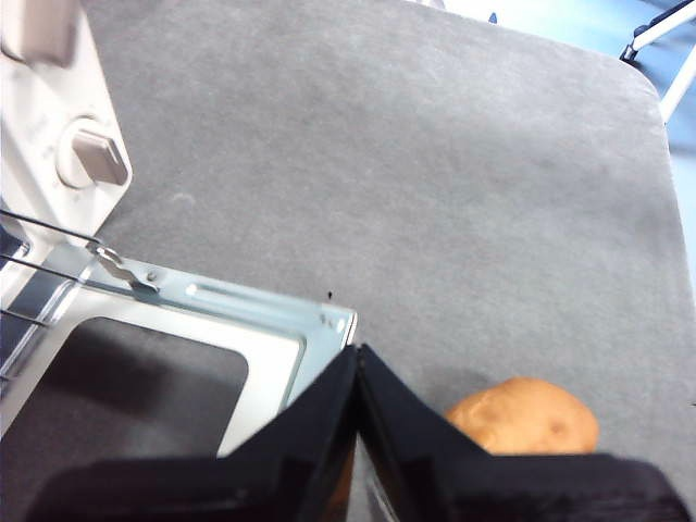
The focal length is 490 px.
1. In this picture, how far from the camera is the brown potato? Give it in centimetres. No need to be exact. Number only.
23
